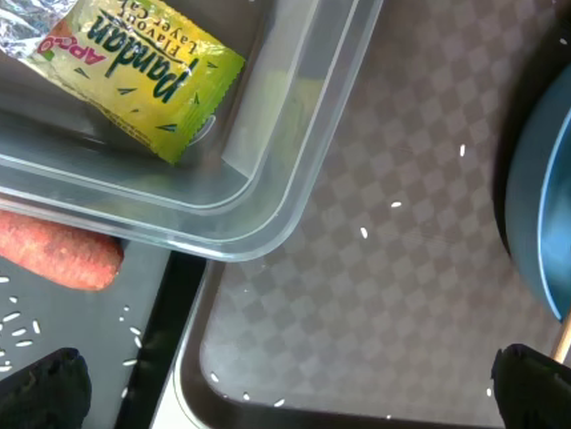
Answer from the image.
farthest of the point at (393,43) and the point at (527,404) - The point at (393,43)
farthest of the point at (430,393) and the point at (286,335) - The point at (430,393)
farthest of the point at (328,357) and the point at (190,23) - The point at (328,357)
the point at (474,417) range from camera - 304 millimeters
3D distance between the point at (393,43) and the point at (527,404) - 186 millimeters
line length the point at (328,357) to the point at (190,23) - 192 millimeters
